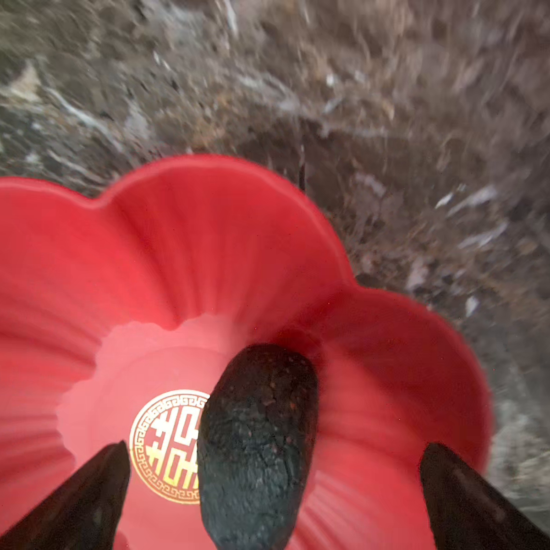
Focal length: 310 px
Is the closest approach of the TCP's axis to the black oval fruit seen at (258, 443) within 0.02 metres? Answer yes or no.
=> yes
